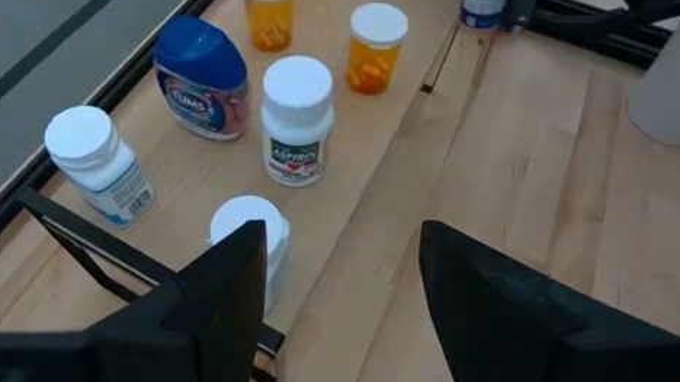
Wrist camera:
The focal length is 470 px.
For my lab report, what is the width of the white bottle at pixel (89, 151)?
Roughly 1.6 inches.
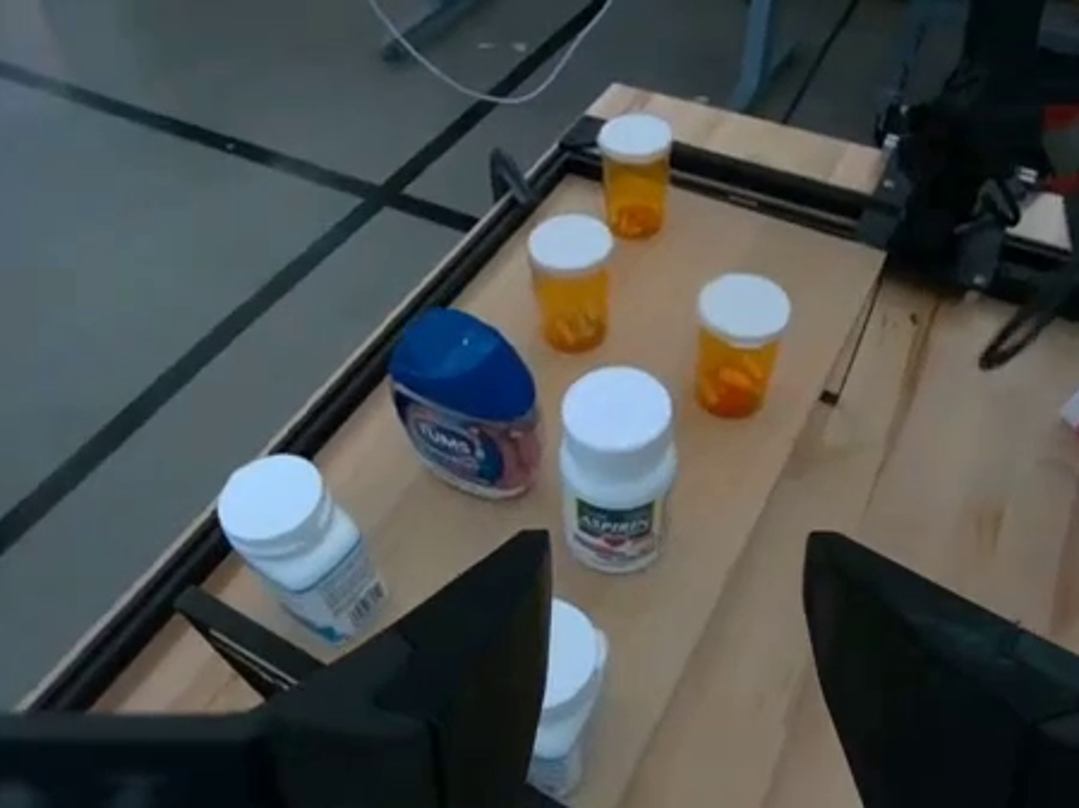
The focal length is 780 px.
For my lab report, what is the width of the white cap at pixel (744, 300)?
Roughly 1.7 inches.
